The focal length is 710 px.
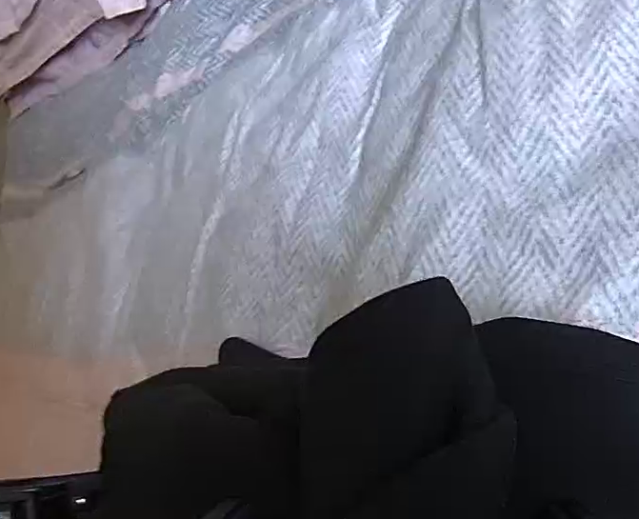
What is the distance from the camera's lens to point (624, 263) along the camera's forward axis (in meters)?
0.188

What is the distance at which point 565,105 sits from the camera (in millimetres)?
223

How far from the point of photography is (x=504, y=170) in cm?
23.5

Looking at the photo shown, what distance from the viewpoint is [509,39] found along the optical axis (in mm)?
249

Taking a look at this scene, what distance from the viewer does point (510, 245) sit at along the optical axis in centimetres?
22.2
